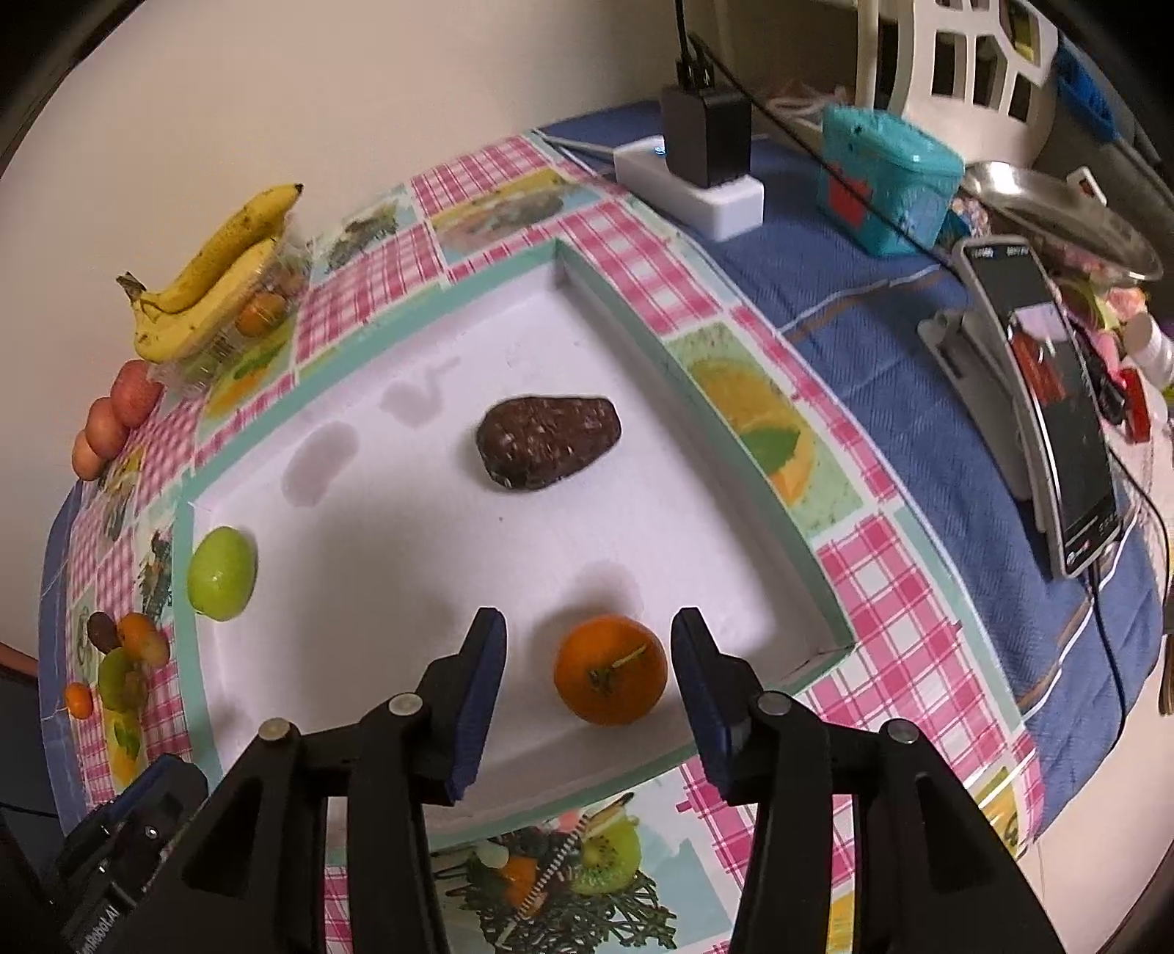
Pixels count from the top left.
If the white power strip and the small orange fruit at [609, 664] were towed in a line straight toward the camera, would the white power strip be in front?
no
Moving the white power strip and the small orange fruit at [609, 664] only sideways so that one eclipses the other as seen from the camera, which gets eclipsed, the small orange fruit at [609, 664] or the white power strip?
the white power strip
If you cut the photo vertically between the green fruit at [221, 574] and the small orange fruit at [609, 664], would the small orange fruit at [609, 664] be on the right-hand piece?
yes
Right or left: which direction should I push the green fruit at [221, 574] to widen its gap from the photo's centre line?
left
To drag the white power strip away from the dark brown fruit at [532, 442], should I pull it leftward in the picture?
no
